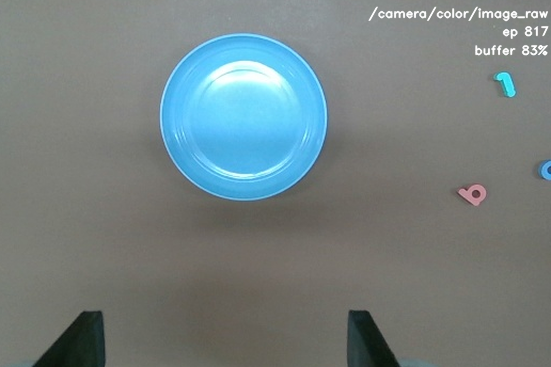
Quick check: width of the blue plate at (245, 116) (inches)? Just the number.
7.8
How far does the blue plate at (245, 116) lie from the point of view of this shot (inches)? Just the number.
20.1
